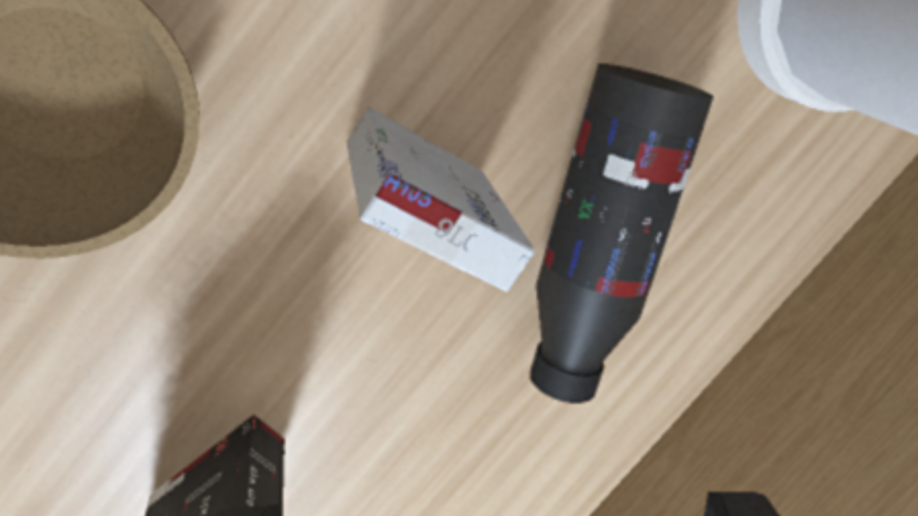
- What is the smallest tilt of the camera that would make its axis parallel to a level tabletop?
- 62°
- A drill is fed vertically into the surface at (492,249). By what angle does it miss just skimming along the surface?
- 90°
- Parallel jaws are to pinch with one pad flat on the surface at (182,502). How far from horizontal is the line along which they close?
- 0°
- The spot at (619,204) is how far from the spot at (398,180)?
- 9 cm
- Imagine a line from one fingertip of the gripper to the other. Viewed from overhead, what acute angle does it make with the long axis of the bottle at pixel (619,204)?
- 75°
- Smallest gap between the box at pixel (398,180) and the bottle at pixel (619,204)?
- 3 cm
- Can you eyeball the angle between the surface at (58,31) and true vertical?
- 90°
